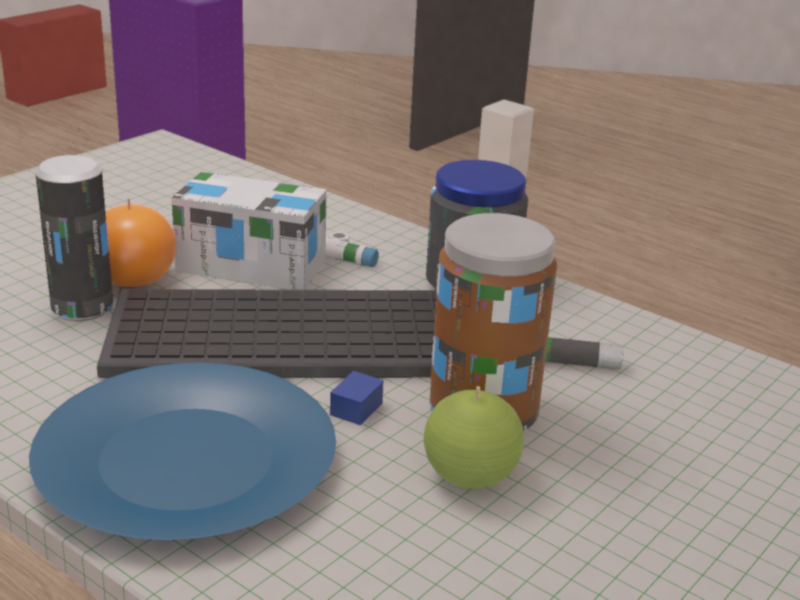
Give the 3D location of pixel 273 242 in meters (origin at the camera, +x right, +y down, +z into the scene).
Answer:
(-0.114, -0.052, 1.010)

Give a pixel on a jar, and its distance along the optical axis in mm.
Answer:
(494, 311), 775 mm

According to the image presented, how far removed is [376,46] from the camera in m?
4.464

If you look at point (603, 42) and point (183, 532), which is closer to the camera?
point (183, 532)

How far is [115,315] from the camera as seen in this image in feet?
3.097

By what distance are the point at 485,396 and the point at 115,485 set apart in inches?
10.17

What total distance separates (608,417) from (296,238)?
1.059ft

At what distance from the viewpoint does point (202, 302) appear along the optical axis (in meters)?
0.965

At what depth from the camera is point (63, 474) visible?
75.3 cm

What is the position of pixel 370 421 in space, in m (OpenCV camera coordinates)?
(-0.022, 0.092, 0.847)

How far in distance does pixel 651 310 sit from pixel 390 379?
6.057 feet

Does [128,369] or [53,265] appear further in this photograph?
[53,265]

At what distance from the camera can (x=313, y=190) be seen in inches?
41.05

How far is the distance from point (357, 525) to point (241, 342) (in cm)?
22.7

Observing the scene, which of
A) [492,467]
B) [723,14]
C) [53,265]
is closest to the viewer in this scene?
[492,467]

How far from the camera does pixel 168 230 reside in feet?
3.292

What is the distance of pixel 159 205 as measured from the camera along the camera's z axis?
3.887 ft

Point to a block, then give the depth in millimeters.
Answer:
(356, 398), 836 millimeters

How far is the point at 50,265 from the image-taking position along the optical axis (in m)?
0.938
